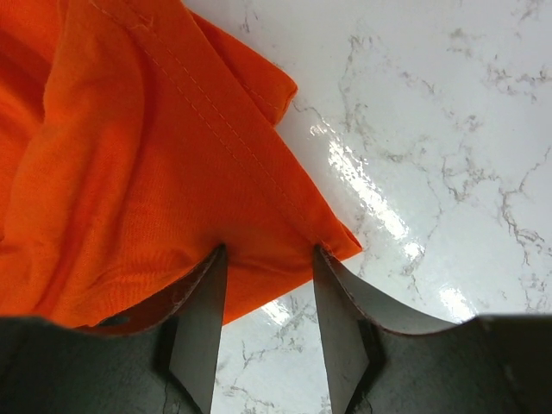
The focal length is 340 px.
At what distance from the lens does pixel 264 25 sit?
4.98 inches

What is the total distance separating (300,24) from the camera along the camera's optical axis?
0.415 ft

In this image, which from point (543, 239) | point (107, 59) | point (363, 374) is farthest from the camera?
point (543, 239)

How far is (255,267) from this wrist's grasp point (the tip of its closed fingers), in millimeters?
10

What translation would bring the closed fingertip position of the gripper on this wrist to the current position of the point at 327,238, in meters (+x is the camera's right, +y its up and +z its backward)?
(0.025, 0.007, 0.002)

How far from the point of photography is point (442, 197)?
0.482 feet

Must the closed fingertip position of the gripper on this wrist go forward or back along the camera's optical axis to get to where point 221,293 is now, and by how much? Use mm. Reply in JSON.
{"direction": "back", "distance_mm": 23}

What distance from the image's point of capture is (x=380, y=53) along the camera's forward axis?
0.130m

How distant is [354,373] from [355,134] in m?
0.094

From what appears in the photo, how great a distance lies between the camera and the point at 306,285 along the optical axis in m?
0.159

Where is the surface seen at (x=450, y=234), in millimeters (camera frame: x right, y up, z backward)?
(80, -12, -152)

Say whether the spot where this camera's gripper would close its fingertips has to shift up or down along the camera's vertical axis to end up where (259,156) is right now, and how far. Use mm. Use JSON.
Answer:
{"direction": "up", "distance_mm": 41}

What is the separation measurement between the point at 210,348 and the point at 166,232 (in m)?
0.056

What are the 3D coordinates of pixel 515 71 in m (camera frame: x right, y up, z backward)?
(0.095, 0.054, -0.132)

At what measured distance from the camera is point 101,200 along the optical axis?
5.39 inches

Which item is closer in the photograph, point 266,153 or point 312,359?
point 266,153

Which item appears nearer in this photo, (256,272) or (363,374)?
(363,374)

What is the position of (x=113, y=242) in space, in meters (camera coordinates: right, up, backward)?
(-0.069, -0.015, -0.143)

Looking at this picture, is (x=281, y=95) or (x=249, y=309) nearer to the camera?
(x=281, y=95)

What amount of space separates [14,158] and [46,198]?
0.074 feet

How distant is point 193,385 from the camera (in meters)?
0.085

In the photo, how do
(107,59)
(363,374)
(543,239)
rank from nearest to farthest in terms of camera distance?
(363,374)
(107,59)
(543,239)

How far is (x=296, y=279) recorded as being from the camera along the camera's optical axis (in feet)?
0.509

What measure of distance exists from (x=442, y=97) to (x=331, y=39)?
0.165ft

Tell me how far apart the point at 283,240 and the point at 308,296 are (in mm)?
34

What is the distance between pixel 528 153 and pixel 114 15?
17.3 cm

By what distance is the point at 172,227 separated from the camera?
0.467 feet
